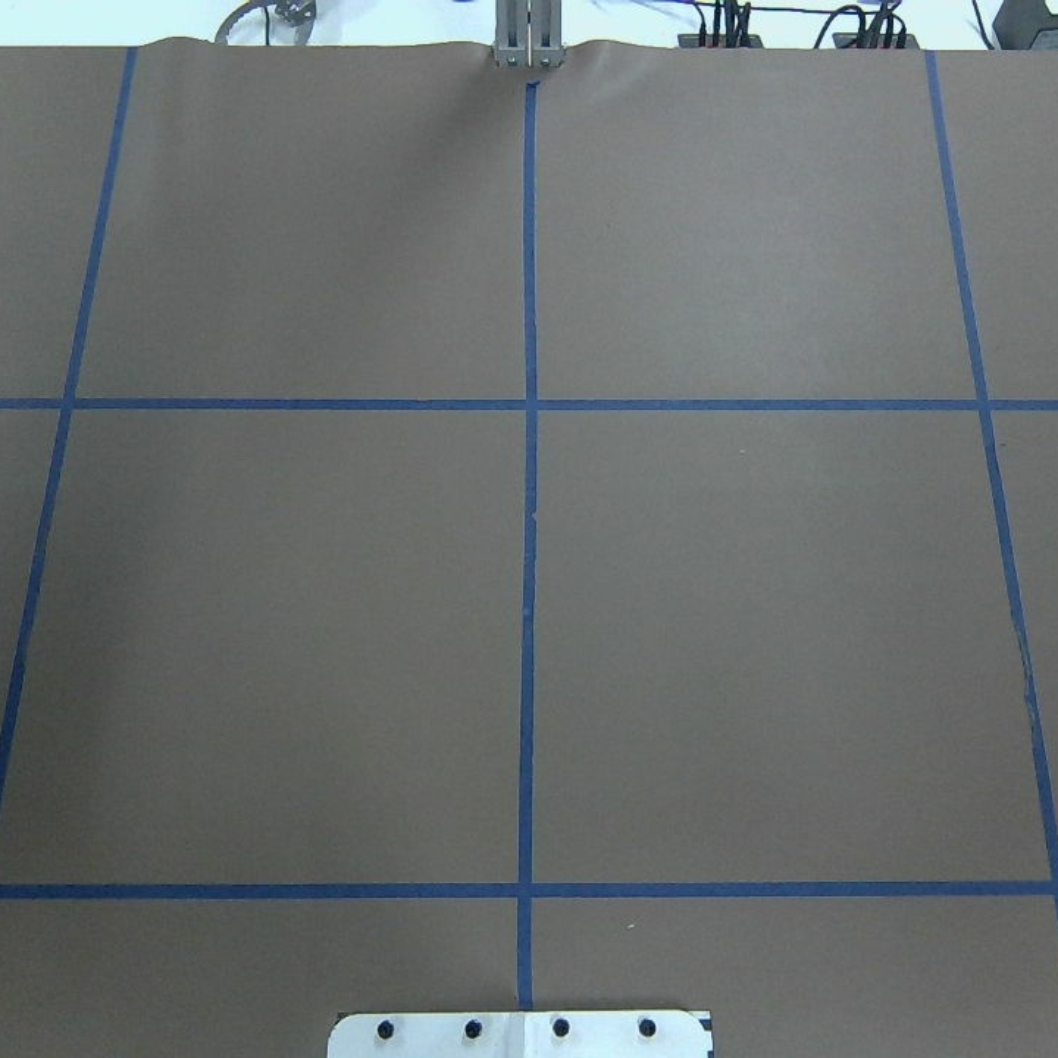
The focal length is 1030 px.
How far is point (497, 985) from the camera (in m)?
0.733
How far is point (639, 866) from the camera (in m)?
0.764
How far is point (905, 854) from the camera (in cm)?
77.0
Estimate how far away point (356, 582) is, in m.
0.843
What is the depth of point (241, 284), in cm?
94.1
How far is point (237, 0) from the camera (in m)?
1.200
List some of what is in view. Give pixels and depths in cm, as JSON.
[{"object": "black equipment box", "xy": [1020, 25], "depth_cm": 114.2}, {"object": "grey metal clamp", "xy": [300, 15], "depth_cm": 116.9}]
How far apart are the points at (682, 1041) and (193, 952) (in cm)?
35.3
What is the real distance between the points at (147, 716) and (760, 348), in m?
0.602
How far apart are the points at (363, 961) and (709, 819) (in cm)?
27.3
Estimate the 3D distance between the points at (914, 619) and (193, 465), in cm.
61.6
